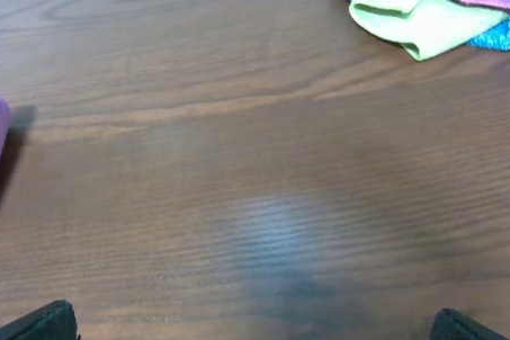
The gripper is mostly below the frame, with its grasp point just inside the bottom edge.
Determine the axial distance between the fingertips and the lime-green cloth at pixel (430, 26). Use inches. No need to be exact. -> 10
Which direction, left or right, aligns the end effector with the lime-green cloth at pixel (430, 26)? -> right
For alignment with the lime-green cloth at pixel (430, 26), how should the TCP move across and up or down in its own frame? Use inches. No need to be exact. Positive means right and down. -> (6, -3)
